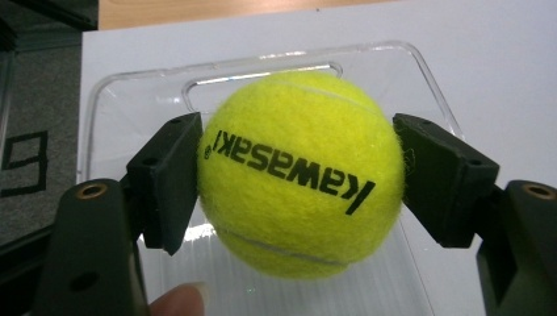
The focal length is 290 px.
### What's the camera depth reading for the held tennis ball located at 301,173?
about 8.0 cm

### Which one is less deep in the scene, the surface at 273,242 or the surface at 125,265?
the surface at 125,265

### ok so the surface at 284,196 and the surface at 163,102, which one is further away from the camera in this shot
the surface at 163,102

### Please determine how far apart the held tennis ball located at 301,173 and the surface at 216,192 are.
about 2.9 cm

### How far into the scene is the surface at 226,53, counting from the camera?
about 23.6 cm

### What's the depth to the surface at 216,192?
about 9.0 cm

